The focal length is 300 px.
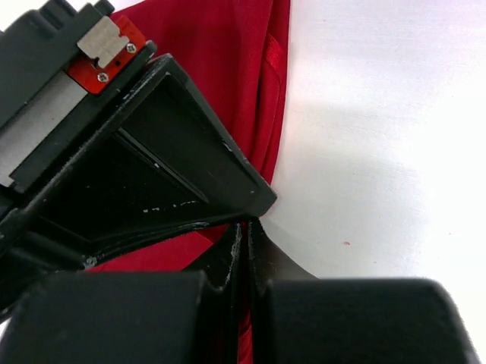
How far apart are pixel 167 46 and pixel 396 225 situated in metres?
0.148

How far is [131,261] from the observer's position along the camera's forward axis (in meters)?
0.185

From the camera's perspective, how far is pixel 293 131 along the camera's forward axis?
0.143 m

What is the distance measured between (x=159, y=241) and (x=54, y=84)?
56 mm

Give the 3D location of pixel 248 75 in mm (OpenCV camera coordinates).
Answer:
(1, -51, 140)

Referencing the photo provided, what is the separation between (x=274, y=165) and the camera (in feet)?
0.479

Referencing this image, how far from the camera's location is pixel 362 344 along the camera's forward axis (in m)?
0.030

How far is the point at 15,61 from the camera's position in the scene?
0.199 ft

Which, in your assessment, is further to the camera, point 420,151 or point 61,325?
point 420,151

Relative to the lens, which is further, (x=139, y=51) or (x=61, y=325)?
(x=139, y=51)

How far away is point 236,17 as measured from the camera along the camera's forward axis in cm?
14.6

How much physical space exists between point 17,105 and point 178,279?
0.187ft

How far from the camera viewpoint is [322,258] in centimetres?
13.8

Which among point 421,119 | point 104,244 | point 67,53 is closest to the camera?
point 67,53

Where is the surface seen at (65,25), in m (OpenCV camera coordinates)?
(-0.039, -0.034, 0.063)

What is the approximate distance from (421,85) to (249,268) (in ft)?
0.321

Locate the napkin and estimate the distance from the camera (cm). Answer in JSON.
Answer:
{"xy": [228, 61], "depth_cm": 15.2}

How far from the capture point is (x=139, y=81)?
0.260 feet
